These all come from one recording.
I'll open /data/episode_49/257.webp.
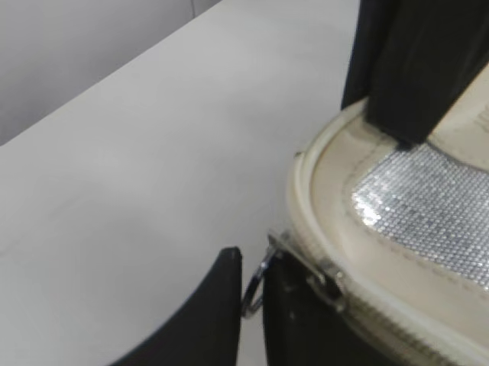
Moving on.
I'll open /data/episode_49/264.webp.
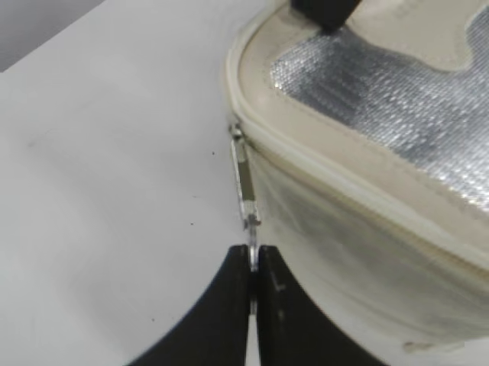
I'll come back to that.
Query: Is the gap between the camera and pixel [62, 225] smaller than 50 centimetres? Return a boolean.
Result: true
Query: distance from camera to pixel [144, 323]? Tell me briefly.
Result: Estimated at 20.1 centimetres.
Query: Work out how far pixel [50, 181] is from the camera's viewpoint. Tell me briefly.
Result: About 23.9 centimetres.
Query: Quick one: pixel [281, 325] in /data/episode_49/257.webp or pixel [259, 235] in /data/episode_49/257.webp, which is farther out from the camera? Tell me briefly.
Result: It would be pixel [259, 235] in /data/episode_49/257.webp.
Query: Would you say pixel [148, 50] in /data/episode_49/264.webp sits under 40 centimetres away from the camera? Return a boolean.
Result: true
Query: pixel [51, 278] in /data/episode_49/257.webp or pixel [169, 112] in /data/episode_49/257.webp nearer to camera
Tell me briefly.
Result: Pixel [51, 278] in /data/episode_49/257.webp sits closer.
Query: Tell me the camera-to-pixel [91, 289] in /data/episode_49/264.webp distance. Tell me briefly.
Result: Roughly 20.9 centimetres from the viewpoint.
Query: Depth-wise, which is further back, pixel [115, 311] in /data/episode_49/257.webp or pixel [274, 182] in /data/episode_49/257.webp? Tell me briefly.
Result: That would be pixel [274, 182] in /data/episode_49/257.webp.
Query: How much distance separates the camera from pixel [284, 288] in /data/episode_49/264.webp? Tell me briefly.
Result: 9.0 centimetres.
